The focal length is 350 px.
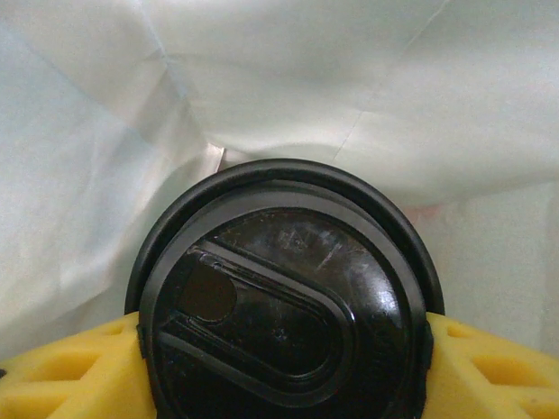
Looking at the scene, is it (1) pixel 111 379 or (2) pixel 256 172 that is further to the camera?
(2) pixel 256 172

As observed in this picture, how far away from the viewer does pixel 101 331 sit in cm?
8.0

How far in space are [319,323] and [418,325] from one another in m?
0.023

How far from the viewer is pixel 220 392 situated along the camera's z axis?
7.9cm

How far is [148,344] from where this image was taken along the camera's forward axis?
0.084 meters

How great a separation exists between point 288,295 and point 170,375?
0.103 feet

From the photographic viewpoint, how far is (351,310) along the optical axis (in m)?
0.082

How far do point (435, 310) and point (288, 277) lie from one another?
41 millimetres

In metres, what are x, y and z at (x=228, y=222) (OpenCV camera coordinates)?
(-0.011, 0.003, 0.079)

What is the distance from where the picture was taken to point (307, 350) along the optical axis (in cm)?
8.1

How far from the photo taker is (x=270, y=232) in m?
0.081

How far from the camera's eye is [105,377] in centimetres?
6.4

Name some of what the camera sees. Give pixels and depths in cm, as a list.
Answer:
- takeout coffee [282, 302]: 8.0 cm

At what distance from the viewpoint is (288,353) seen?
3.18 inches

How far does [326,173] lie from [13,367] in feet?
0.252

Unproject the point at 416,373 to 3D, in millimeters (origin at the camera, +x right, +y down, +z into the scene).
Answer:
(32, 38, 81)
